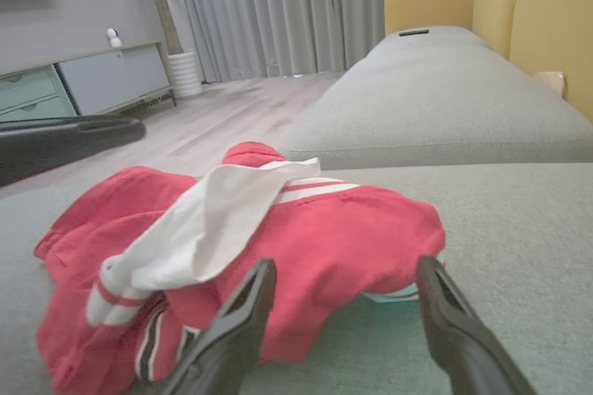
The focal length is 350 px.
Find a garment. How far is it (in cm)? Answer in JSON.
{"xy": [314, 234], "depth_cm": 15.7}
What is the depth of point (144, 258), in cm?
14.5
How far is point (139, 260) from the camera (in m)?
0.14
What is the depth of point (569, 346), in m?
0.16
